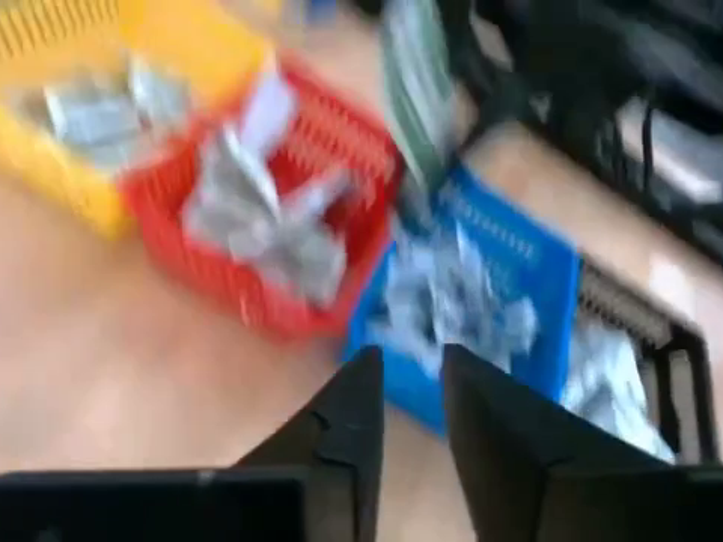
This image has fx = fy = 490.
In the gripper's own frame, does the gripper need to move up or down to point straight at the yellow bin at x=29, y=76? up
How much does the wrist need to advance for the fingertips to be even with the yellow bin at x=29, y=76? about 18.6 centimeters
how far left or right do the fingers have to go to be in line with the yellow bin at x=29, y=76 19.3 centimeters left
